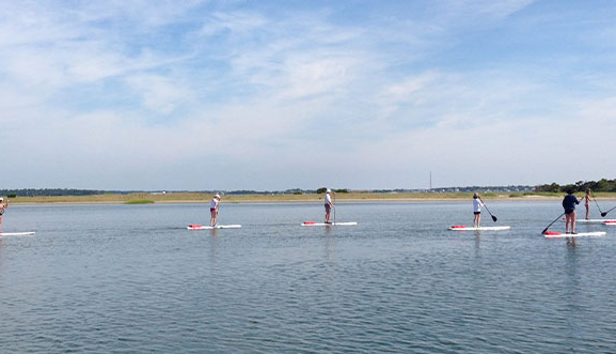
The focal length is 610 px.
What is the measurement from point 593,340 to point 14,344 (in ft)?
41.2

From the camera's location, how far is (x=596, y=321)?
1505 cm

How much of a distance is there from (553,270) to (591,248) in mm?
9927

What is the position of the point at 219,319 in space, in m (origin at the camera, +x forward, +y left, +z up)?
(15.78, 2.28, -3.65)

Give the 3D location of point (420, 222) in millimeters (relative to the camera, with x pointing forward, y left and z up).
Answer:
(58361, -10569, -4339)

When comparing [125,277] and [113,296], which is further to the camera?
[125,277]

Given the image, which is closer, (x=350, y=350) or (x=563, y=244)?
(x=350, y=350)

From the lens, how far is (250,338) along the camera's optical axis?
45.4 feet

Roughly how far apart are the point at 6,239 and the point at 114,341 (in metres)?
34.8

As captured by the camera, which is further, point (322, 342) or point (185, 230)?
point (185, 230)

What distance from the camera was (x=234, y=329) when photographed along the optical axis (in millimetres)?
14640

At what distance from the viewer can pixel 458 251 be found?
102ft

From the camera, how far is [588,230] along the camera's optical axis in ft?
153

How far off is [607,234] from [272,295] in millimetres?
31101

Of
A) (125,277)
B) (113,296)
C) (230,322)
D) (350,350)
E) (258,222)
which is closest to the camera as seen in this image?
(350,350)

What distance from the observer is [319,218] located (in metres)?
73.7

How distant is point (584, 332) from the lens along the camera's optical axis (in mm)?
13987

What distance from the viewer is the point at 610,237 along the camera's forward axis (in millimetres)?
39105

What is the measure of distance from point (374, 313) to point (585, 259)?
50.3 ft

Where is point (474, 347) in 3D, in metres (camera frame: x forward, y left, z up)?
(12.87, -3.45, -3.52)

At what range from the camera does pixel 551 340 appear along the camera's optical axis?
13.3 m

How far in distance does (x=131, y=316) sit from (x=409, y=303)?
7.68 m

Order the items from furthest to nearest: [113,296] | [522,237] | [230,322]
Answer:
[522,237] → [113,296] → [230,322]
